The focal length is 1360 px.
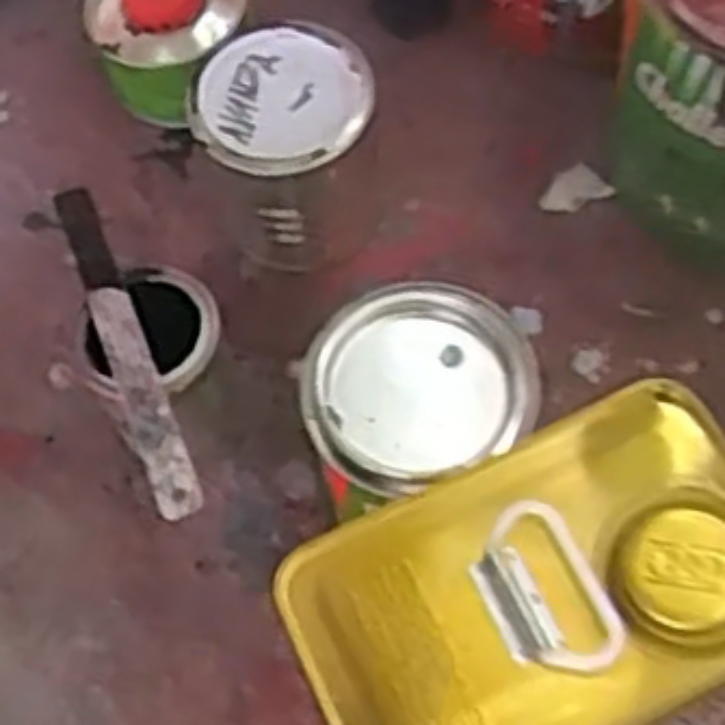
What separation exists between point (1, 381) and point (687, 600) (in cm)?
46.3

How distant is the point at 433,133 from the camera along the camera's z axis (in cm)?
87.9

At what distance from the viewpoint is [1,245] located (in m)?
0.859

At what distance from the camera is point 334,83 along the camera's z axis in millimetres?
763

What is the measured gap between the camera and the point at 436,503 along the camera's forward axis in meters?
0.491

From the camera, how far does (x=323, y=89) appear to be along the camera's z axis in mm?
765

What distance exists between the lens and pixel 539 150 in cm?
86.7

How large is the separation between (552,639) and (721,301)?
0.383 meters

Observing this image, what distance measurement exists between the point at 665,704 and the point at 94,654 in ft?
1.200

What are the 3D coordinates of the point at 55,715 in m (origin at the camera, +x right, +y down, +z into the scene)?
(-0.157, 0.180, 0.717)

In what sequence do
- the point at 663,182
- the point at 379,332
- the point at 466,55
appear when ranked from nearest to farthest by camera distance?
1. the point at 379,332
2. the point at 663,182
3. the point at 466,55

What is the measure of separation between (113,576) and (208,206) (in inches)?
9.42

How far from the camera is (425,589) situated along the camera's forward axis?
475mm

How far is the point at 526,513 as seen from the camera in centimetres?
48.6

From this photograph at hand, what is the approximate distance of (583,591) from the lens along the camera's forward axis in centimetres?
47.1

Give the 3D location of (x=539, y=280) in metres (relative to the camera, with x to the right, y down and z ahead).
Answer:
(0.106, -0.049, 0.806)

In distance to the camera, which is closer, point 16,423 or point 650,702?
point 650,702

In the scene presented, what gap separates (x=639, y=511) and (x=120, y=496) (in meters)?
0.375

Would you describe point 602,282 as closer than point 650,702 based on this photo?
No

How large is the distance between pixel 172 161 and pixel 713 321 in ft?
1.153

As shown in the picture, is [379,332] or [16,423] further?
[16,423]

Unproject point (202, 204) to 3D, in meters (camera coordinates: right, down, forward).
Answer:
(-0.100, -0.099, 0.852)

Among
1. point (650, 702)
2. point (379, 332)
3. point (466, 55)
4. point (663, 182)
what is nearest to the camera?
point (650, 702)
